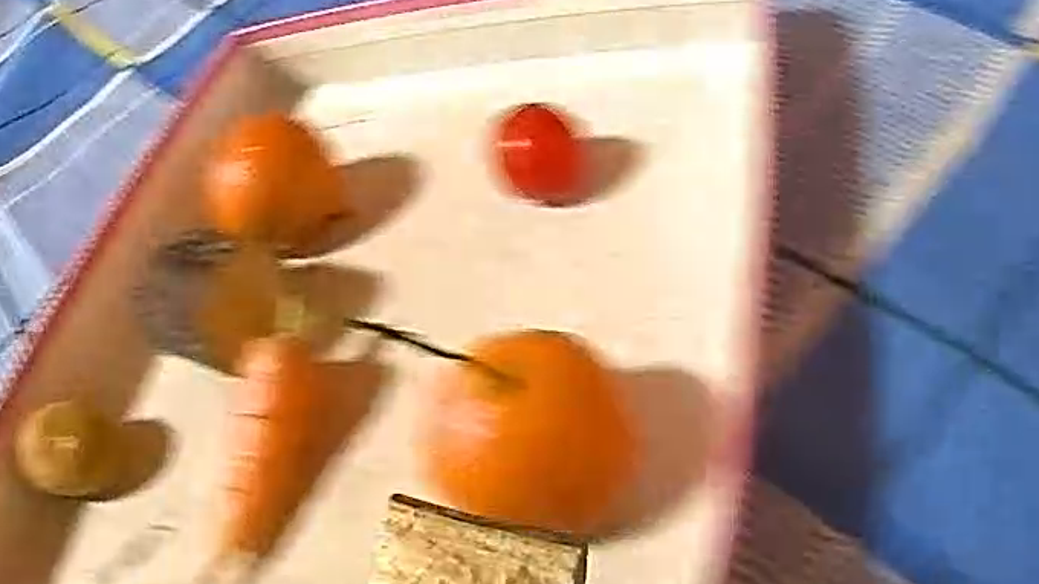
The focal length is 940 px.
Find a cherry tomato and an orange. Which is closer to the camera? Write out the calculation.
Cherry tomato: at (541, 152), depth ≈ 23.1 cm
Orange: at (532, 442), depth ≈ 16.5 cm
Compare the depths: 16.5 < 23.1
Closer: orange
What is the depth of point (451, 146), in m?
0.274
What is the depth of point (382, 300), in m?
0.244
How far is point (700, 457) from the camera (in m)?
0.185
